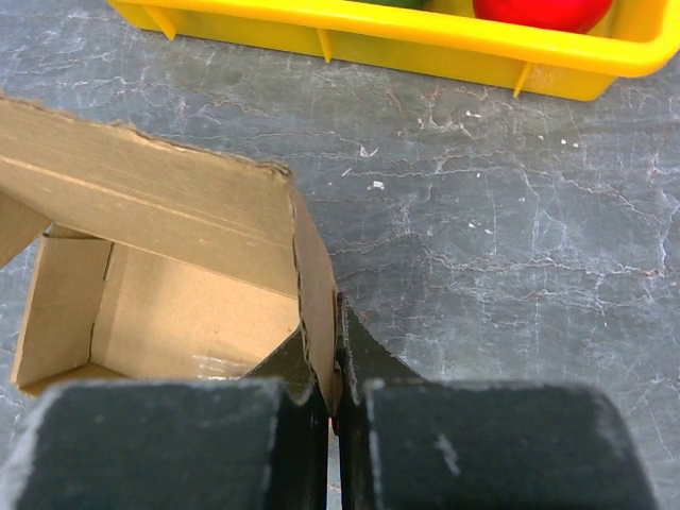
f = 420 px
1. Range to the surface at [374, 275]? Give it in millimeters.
around 262 millimetres
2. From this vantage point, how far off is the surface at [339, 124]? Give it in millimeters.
around 284 millimetres
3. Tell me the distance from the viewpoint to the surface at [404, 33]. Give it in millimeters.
around 223 millimetres
